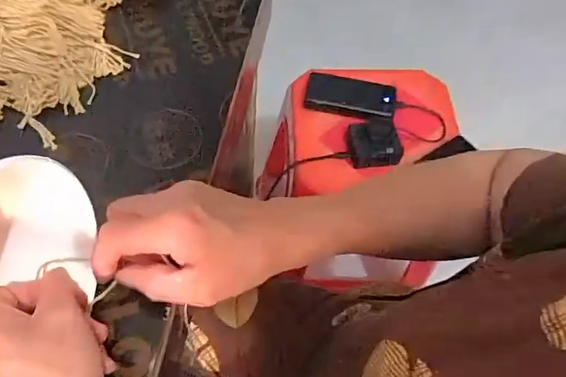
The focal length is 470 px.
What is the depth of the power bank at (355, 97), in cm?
86.3
